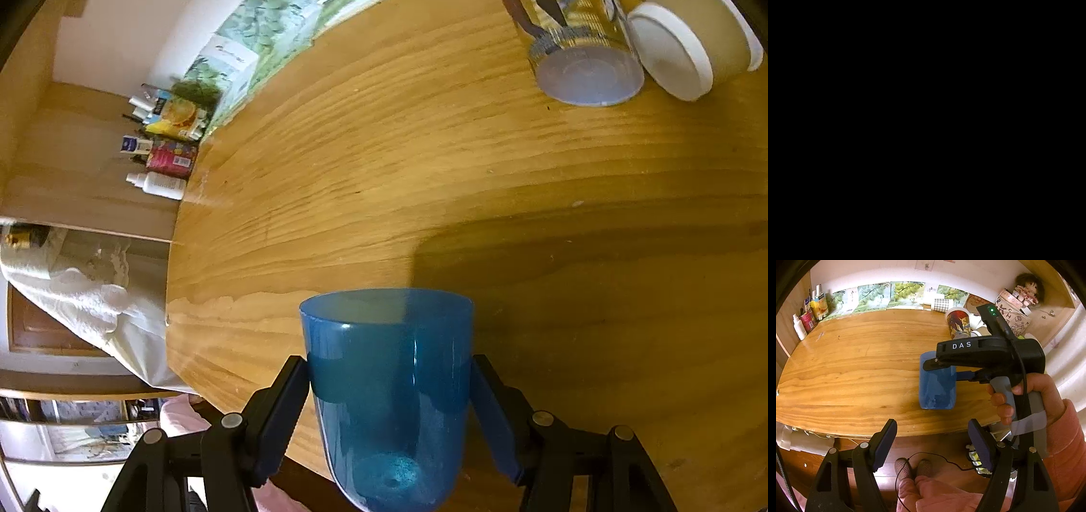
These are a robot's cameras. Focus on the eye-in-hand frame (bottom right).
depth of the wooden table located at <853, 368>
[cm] 23.7
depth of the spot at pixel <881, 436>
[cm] 8.1
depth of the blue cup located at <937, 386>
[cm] 20.5
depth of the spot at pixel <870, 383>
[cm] 23.1
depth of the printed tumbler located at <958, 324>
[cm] 29.9
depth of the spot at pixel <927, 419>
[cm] 22.6
